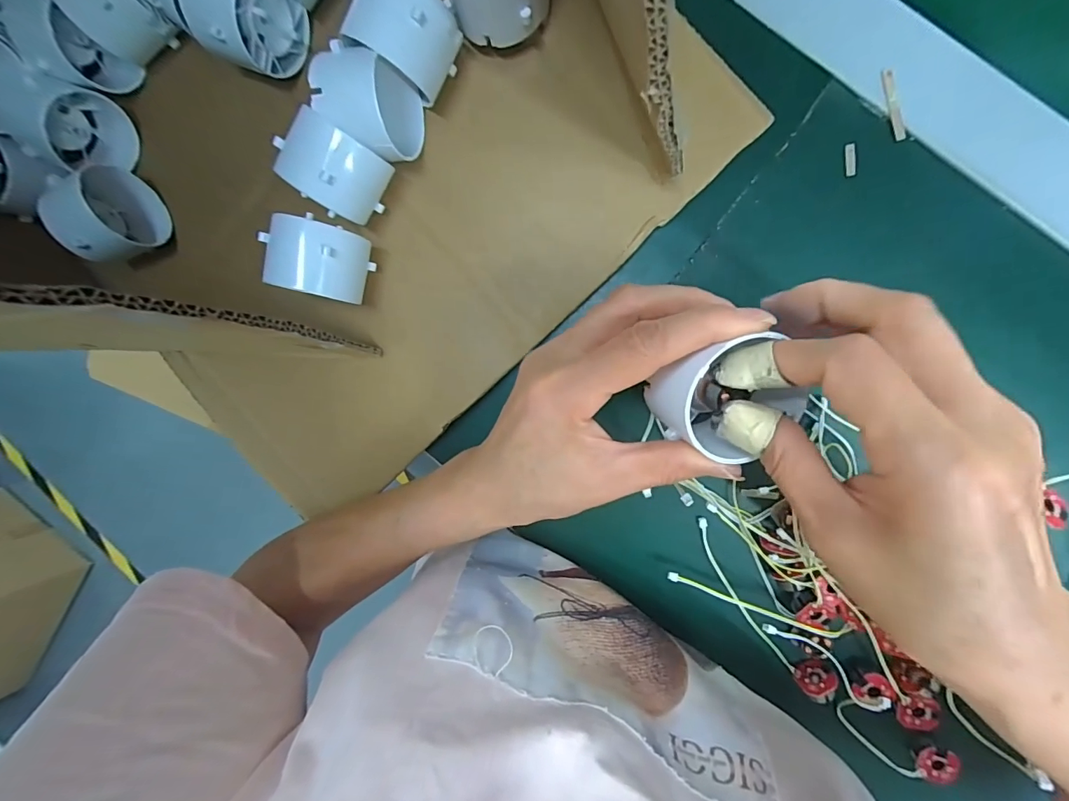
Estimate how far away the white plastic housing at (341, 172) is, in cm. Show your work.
Opposite edges: (276, 137), (382, 212)
True size ≈ 6.8 cm
Apparent size = sqrt((382 - 276)^2 + (212 - 137)^2) = 130 px
Focal length ≈ 450 px
Distance from the camera = focal length * true size / apparent size = 450 * 6.8 / 130 = 23.5 cm
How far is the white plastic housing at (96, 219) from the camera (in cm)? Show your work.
Opposite edges: (37, 213), (170, 214)
True size ≈ 7.9 cm
Apparent size = sqrt((170 - 37)^2 + (214 - 213)^2) = 133 px
Distance from the camera = focal length * true size / apparent size = 450 * 7.9 / 133 = 26.7 cm
